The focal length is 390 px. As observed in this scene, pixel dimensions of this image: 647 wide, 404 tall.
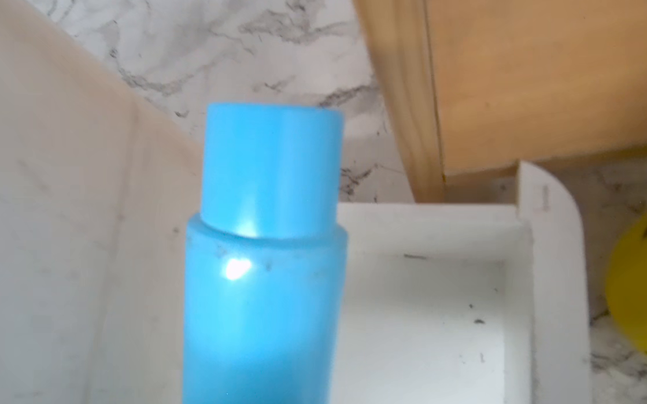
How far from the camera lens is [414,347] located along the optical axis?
0.217 meters

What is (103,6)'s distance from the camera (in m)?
0.393

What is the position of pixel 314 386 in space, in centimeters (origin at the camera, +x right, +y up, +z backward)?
(-0.2, -3.0, -6.8)

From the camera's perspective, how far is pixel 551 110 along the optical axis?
0.524ft

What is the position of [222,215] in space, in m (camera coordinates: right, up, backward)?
(-0.017, -0.002, -0.062)

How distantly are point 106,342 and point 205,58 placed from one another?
10.87 inches

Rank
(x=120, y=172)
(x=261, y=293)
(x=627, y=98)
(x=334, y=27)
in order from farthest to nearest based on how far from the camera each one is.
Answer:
(x=334, y=27)
(x=627, y=98)
(x=120, y=172)
(x=261, y=293)

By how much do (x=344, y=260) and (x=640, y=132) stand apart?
0.127 metres

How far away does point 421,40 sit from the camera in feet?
0.316

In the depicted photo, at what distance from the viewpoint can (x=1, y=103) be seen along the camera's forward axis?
0.070 meters

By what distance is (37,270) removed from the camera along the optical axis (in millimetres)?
76

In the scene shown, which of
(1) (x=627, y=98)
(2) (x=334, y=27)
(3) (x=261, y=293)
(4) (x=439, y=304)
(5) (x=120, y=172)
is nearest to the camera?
(3) (x=261, y=293)

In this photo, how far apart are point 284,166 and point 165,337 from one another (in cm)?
8.8

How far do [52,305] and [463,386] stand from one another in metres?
0.192

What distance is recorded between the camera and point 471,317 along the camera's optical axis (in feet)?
0.704

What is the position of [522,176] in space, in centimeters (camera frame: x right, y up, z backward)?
(6.5, 0.7, -15.1)

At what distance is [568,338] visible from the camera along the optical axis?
135 millimetres

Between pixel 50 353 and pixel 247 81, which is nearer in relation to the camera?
pixel 50 353

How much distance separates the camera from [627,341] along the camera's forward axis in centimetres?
19.7

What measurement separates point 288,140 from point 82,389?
0.082 meters

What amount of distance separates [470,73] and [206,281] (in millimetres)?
146

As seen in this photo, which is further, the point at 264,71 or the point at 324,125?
the point at 264,71

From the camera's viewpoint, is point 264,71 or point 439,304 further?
point 264,71
